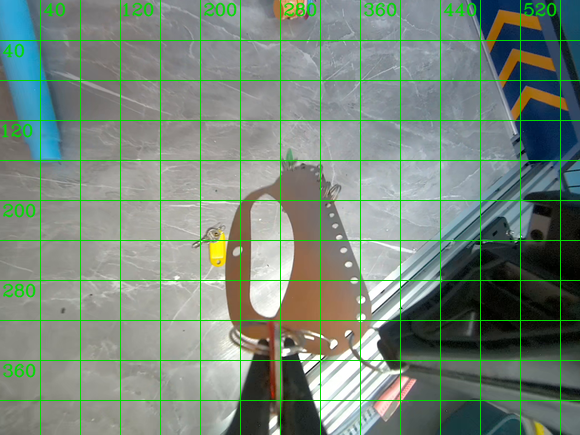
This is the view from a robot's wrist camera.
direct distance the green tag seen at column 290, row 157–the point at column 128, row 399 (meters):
0.373
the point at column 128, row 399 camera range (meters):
0.301
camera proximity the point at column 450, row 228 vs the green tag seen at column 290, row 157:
green tag seen at column 290, row 157
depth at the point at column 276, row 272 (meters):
0.371
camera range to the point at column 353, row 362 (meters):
0.423
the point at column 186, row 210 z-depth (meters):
0.325
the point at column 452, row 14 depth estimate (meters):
0.502
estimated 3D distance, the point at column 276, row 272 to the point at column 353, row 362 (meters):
0.204
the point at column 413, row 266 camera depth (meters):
0.468
